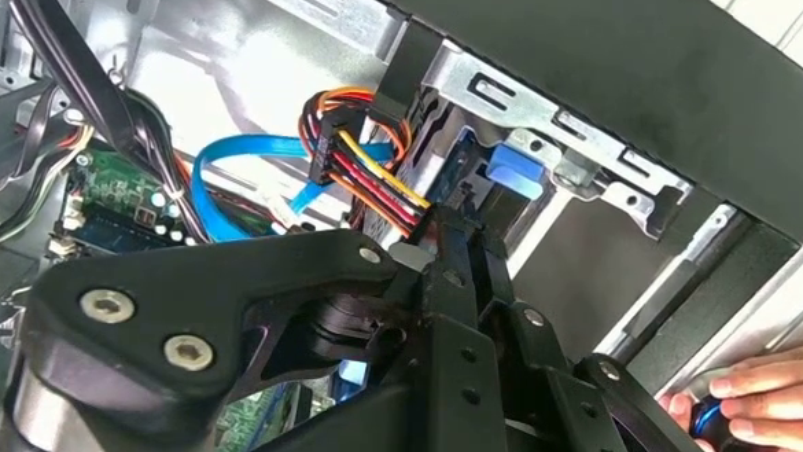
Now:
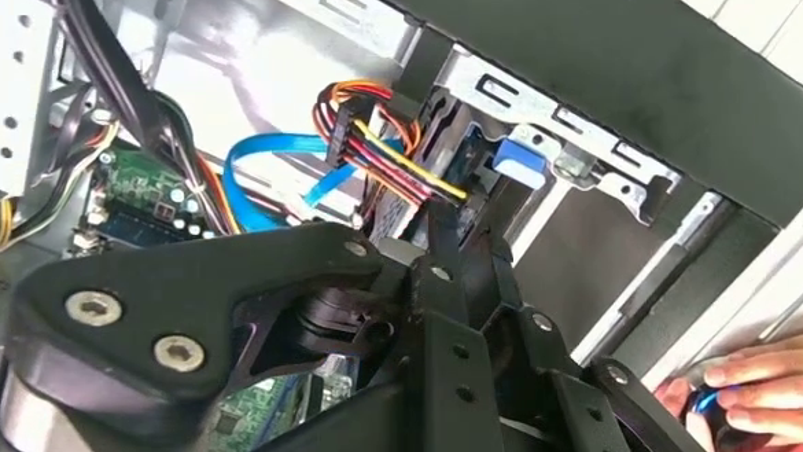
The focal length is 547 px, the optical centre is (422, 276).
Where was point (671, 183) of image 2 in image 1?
[682, 194]
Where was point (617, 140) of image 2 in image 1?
[623, 147]
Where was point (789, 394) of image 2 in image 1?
[794, 404]
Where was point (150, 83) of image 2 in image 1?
[124, 81]
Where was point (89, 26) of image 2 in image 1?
[45, 18]
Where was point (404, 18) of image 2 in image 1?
[387, 10]
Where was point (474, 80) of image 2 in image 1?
[466, 80]
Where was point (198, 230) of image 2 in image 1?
[180, 236]
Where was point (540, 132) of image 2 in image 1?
[538, 138]
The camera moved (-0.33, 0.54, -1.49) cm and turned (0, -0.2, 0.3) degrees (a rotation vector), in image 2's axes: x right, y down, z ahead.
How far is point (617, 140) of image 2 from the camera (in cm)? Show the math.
Match in image 1: (623, 147)
Lens distortion: small
Corrected for the turn = (623, 147) rotated by (0, 0.2, -0.3) degrees = (624, 146)
Parallax in x = 624 - 617 = 7 px, too small to triangulate
Depth: about 16.1 cm
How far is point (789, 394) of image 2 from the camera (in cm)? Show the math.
Match in image 1: (794, 404)
Lens distortion: small
Corrected for the turn = (794, 404) rotated by (0, 0.2, -0.3) degrees = (797, 402)
Parallax in x = 797 - 789 = 8 px, too small to triangulate
Depth: about 38.4 cm
